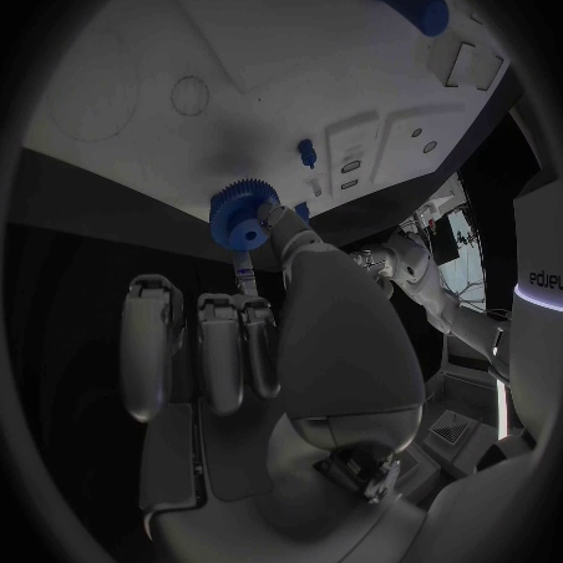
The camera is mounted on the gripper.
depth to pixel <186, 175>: 12.0 cm
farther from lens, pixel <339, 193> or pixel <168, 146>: pixel <339, 193>
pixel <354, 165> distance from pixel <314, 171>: 4.7 cm
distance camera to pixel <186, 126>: 8.2 cm
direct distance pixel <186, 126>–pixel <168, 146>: 1.9 cm
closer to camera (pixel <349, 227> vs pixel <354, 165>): pixel <354, 165>
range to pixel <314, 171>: 17.6 cm
